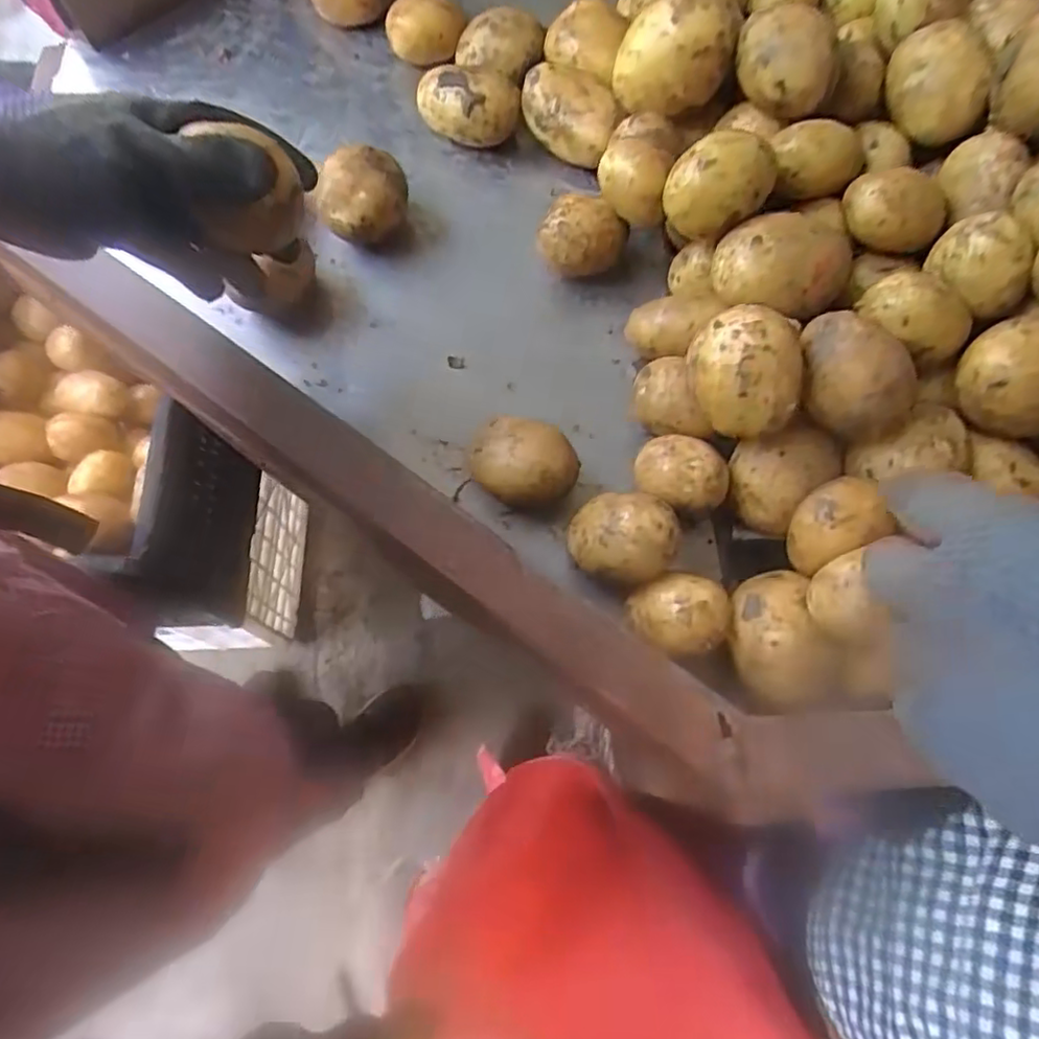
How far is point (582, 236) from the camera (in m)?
0.42
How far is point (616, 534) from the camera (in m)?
0.34
